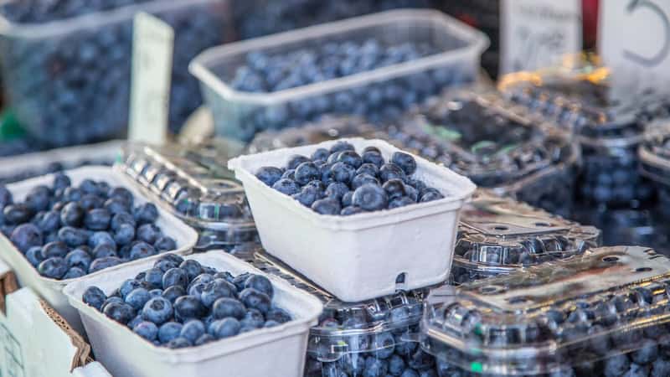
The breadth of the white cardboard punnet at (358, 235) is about 105 millimetres.
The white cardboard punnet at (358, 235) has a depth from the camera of 687 millimetres.
